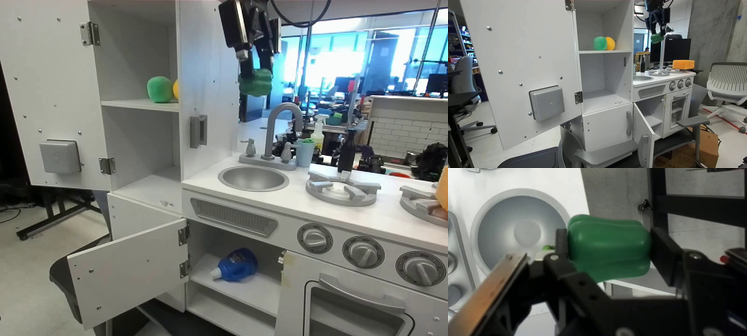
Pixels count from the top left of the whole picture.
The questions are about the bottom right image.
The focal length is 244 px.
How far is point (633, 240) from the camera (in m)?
0.147
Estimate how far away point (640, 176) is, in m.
1.272
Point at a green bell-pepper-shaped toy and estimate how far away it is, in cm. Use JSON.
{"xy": [610, 247], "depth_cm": 14.2}
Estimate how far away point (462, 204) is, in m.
0.376
